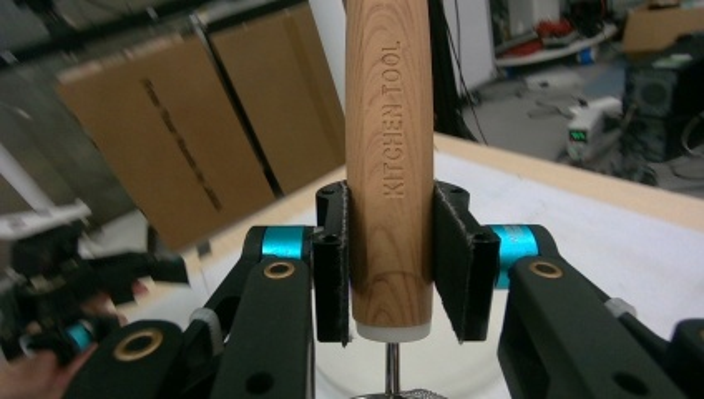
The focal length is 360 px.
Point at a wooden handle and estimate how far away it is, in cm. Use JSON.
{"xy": [389, 72], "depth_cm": 9.3}
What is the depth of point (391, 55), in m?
0.093
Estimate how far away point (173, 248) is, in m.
2.013
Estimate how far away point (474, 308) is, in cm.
7.4
